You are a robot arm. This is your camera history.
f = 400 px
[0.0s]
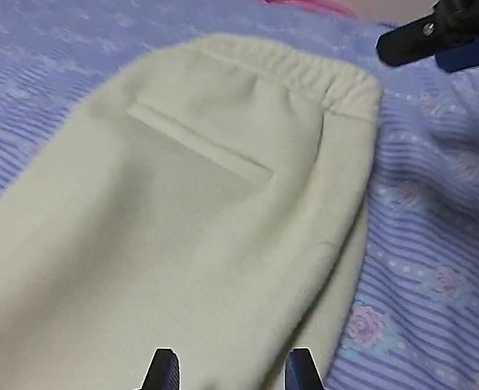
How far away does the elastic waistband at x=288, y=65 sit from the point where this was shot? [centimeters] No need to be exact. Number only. 29
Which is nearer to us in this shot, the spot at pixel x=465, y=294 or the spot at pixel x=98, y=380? spot at pixel x=98, y=380
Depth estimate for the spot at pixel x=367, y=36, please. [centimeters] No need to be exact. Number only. 37
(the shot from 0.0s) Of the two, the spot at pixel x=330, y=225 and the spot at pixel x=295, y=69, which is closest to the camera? spot at pixel x=330, y=225
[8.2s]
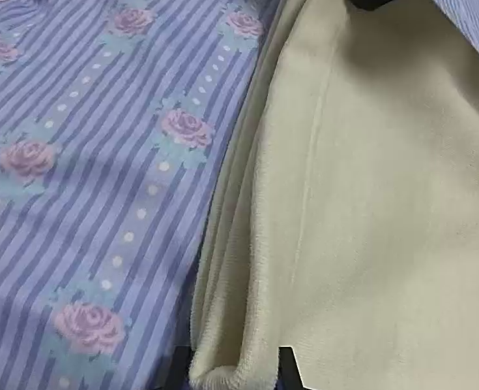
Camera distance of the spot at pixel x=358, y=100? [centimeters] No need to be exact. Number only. 19
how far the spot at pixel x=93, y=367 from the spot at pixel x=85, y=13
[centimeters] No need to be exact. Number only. 18
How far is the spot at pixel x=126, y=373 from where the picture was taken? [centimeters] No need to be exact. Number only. 13
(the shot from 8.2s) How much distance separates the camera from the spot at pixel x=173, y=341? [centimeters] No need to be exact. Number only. 14
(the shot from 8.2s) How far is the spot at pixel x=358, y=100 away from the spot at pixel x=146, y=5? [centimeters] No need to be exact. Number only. 13
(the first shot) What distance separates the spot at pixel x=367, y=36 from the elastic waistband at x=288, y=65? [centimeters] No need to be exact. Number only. 14
